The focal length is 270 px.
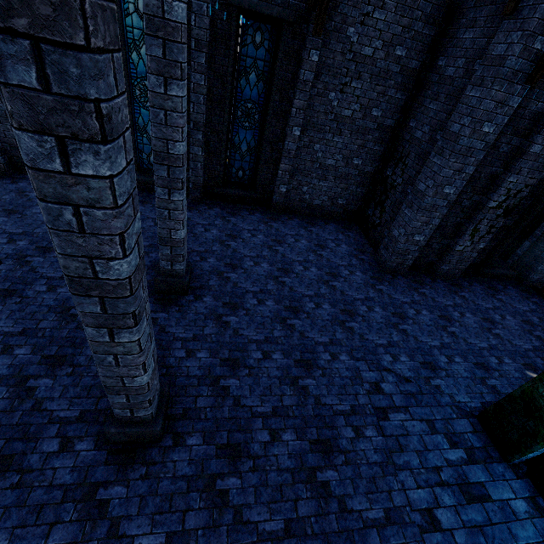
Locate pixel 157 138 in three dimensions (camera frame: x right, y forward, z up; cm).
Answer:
(-179, 425, 208)

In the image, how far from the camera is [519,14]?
5.28 meters

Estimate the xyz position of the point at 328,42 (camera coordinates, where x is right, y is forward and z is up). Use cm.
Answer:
(155, 748, 630)

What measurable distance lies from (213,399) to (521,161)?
9056 millimetres

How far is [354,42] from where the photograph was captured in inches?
296

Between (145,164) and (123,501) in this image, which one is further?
(145,164)

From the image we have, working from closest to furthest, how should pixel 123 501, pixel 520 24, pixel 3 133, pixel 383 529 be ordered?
pixel 123 501, pixel 383 529, pixel 520 24, pixel 3 133

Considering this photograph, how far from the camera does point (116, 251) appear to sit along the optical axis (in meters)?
1.97

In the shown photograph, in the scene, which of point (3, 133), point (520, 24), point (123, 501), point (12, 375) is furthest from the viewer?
point (3, 133)

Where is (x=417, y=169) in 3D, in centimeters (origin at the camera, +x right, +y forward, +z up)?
(433, 808, 304)

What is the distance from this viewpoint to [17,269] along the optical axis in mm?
5973

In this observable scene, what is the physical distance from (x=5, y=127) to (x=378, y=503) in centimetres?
1290

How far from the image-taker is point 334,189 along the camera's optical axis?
10.3 m

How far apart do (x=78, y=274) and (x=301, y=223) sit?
8.87 meters

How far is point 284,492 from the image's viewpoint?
12.8 feet

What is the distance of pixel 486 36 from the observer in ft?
20.5

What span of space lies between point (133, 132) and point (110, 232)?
8706 mm

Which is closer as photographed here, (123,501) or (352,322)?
(123,501)

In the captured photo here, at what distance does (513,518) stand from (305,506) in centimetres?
336

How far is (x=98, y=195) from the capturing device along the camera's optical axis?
1694 millimetres

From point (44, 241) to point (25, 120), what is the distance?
274 inches

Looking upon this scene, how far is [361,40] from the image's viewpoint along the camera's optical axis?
7520 millimetres

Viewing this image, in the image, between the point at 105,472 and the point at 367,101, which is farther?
the point at 367,101
